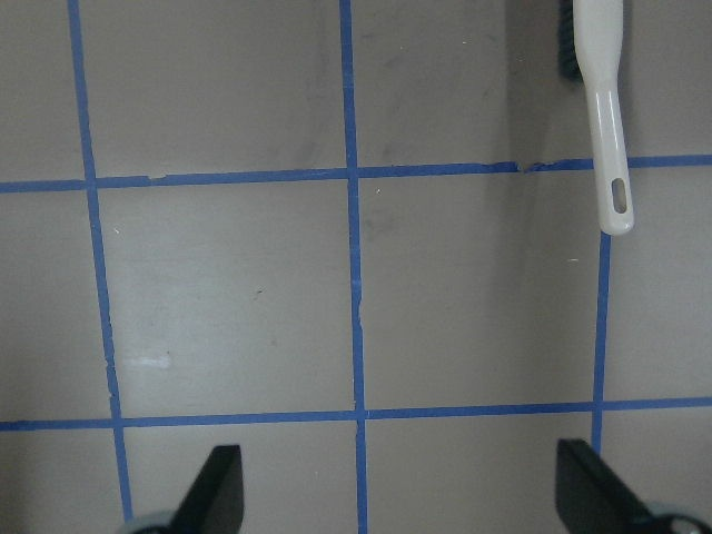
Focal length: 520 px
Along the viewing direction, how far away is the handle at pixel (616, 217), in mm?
The depth is 397 mm.
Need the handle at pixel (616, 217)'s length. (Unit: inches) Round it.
Estimated 5 in.
